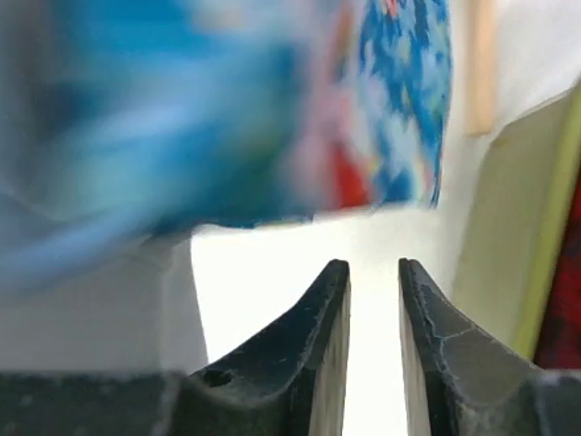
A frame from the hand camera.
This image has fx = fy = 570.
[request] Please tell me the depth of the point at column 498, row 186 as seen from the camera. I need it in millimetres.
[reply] Approximately 322 millimetres.
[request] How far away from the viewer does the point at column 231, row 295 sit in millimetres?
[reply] That's 389 millimetres.
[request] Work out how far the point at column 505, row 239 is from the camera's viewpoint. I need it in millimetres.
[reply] Close to 282 millimetres.
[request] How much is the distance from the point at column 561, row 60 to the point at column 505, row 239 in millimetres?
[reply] Approximately 185 millimetres.
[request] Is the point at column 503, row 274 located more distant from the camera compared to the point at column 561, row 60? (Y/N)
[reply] N
